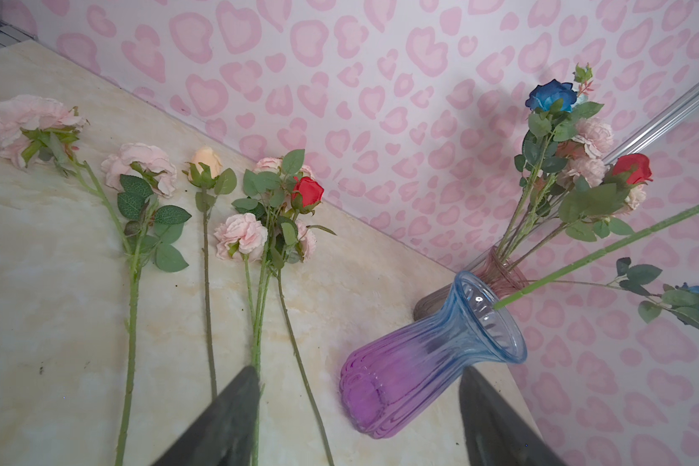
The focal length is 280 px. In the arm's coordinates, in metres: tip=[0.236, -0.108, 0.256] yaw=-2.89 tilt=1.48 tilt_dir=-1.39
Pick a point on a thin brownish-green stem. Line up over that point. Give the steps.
Thin brownish-green stem: at (309, 391)
Spot straight below the gripper: below the picture
Offset right in the picture ≈ 0.124 m
Offset up in the picture ≈ 0.137 m
Picture right, in the arm's axes = (cos(yaw), sin(yaw)) = (cos(-2.89), sin(-2.89)) = (-0.969, -0.249)
Picture up, in the arm's axes = (-sin(yaw), cos(yaw)) = (0.249, -0.969)
Move = offset right * picture right + offset up * picture up = 0.124 * (-0.969, -0.249) + 0.137 * (0.249, -0.969) = (-0.086, -0.164) m
Target = tip + move = (0.236, -0.108) + (-0.086, -0.164) = (0.150, -0.272) m
Length of the move = sqrt((-0.086)^2 + (-0.164)^2) = 0.185 m
Lined up to begin with (within 0.02 m)? 0.185 >= 0.02, so no
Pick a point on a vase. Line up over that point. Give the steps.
Vase: at (399, 372)
Spot straight below the gripper: below the picture
Offset right in the picture ≈ 0.185 m
Offset up in the picture ≈ 0.137 m
Picture right, in the arm's axes = (cos(yaw), sin(yaw)) = (cos(-2.89), sin(-2.89)) = (-0.969, -0.249)
Picture up, in the arm's axes = (-sin(yaw), cos(yaw)) = (0.249, -0.969)
Move = offset right * picture right + offset up * picture up = 0.185 * (-0.969, -0.249) + 0.137 * (0.249, -0.969) = (-0.145, -0.179) m
Target = tip + move = (0.236, -0.108) + (-0.145, -0.179) = (0.091, -0.287) m
Length of the move = sqrt((-0.145)^2 + (-0.179)^2) = 0.230 m
Lined up to begin with (within 0.02 m)? 0.230 >= 0.02, so no
